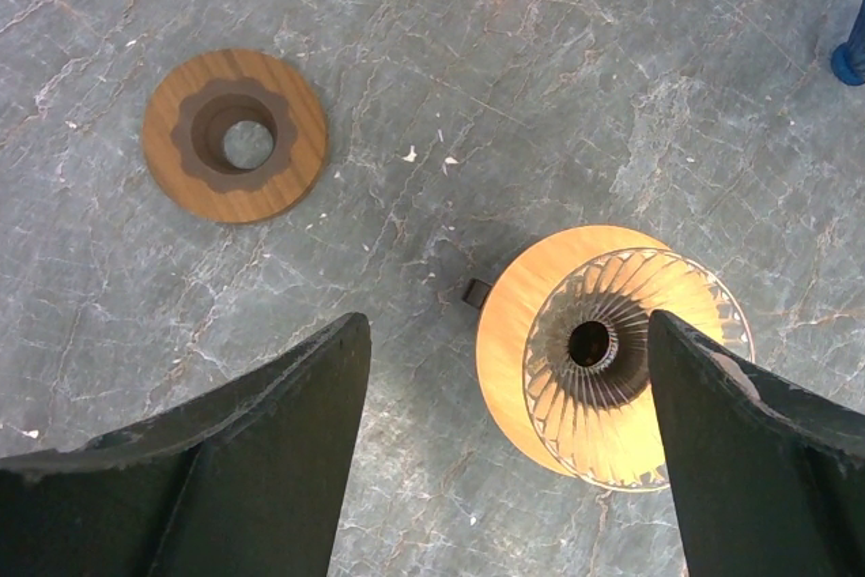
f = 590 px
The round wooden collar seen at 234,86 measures 100mm across.
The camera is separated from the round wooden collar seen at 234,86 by 331mm.
